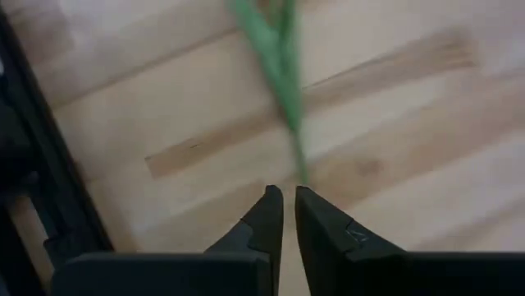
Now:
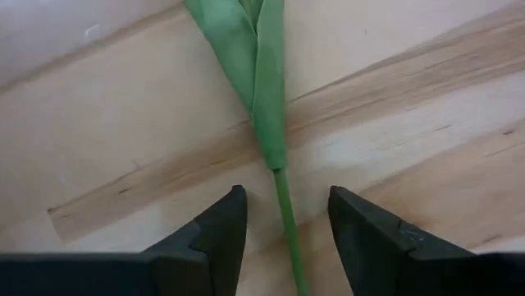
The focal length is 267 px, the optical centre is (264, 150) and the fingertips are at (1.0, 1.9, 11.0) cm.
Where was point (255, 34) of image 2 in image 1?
[282, 52]
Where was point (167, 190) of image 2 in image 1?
[222, 146]
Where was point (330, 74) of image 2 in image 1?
[327, 72]
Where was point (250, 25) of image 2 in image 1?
[279, 47]
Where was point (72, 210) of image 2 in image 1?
[160, 158]
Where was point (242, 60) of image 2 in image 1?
[276, 68]
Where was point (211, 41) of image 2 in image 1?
[260, 54]
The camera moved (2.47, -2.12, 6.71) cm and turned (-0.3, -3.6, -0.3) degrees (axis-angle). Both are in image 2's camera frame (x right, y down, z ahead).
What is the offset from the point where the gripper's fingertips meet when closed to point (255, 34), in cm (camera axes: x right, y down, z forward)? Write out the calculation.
Match in image 1: (282, 52)
Lens distortion: small
With the camera's turn undone = (282, 52) rotated by (0.3, 3.6, 0.3) degrees = (300, 50)
Parallax in x = 300 - 255 = 45 px
Pixels from centre = 300 - 264 = 36 px
Depth = (focal length * move right - pixels from centre * move ahead) / parallax = (267 * 2.47 - 36 * 6.71) / 45 = (659.49 - 241.56) / 45 = 417.93 / 45 = 9.3 cm
Right of the camera = (x - centre x) * depth / focal length = (255 - 264) * 9.3 / 267 = -0.3 cm
Down from the camera = (y - centre y) * depth / focal length = (34 - 150) * 9.3 / 267 = -4.0 cm
From the fingertips = (right, down, depth) - fingertips = (-0.3, -4.0, 9.3) - (1.0, 1.9, 11.0) = (-1.3, -5.9, -1.7) cm
Between the fingers? no
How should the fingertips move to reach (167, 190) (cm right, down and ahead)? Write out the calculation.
Match in image 1: (222, 146)
Lens distortion: small
With the camera's turn undone = (222, 146) rotated by (0.3, 3.6, 0.3) degrees = (239, 144)
Parallax in x = 239 - 167 = 72 px
Pixels from centre = 239 - 264 = -25 px
Depth = (focal length * move right - pixels from centre * move ahead) / parallax = (267 * 2.47 - (-25) * 6.71) / 72 = (659.49 - (-167.75)) / 72 = 827.24 / 72 = 11.5 cm
Right of the camera = (x - centre x) * depth / focal length = (167 - 264) * 11.5 / 267 = -4.2 cm
Down from the camera = (y - centre y) * depth / focal length = (190 - 150) * 11.5 / 267 = 1.7 cm
From the fingertips = (right, down, depth) - fingertips = (-4.2, 1.7, 11.5) - (1.0, 1.9, 11.0) = (-5.2, -0.2, 0.5) cm
Between the fingers? no
